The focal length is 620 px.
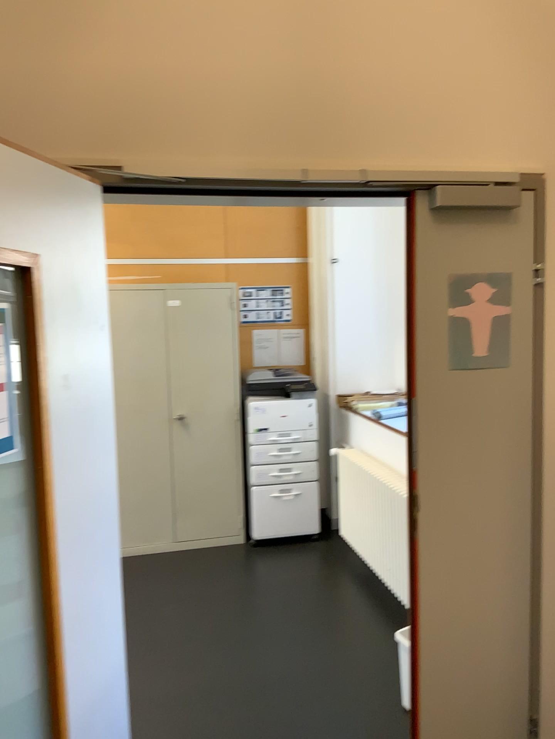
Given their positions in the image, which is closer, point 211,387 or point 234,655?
point 234,655

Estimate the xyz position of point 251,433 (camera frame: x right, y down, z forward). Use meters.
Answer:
(-0.17, 0.50, 4.32)

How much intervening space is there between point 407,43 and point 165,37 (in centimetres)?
71

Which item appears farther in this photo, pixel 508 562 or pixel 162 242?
pixel 162 242

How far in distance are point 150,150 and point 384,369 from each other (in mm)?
3260

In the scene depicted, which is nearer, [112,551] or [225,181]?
[112,551]

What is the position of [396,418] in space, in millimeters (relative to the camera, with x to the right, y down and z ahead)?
(754, 361, 3889)

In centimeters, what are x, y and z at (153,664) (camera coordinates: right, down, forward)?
(-57, 140, 286)

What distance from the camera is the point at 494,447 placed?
1969 millimetres

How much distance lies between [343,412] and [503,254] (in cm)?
266

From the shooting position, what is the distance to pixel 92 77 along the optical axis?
5.44ft

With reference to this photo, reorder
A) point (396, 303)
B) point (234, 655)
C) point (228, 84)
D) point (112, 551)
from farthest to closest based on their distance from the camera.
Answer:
1. point (396, 303)
2. point (234, 655)
3. point (228, 84)
4. point (112, 551)

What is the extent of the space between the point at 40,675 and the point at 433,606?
1220 millimetres

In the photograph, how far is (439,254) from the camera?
1893 millimetres

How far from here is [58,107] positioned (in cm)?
165

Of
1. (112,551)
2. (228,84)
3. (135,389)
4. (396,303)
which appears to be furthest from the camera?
(396,303)

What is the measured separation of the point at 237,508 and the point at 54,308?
3366 millimetres

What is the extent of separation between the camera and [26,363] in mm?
1251

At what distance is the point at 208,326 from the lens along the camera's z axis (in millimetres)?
4344

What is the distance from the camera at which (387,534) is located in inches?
138

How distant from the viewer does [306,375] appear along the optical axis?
498cm

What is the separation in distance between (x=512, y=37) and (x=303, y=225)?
3.09m

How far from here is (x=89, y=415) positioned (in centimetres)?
149
